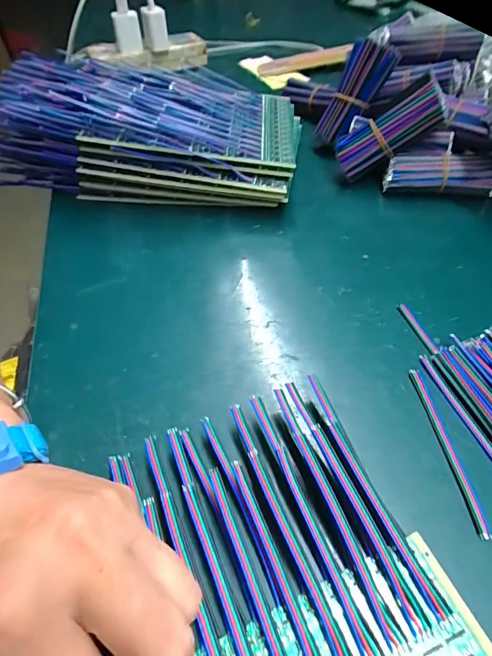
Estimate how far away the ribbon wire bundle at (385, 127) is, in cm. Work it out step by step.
Endpoints: (338, 170), (443, 93)
Real span ≈ 13.1 cm
Span in the image = sqrt((443 - 338)^2 + (170 - 93)^2) = 130 px
Focal length ≈ 400 px
Depth = focal length * real span / span in the image = 400 * 13.1 / 130 = 40.3 cm
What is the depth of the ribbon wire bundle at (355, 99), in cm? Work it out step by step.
Endpoints: (384, 45), (315, 147)
Real span ≈ 13.8 cm
Span in the image = sqrt((384 - 315)^2 + (147 - 45)^2) = 123 px
Depth = focal length * real span / span in the image = 400 * 13.8 / 123 = 44.9 cm
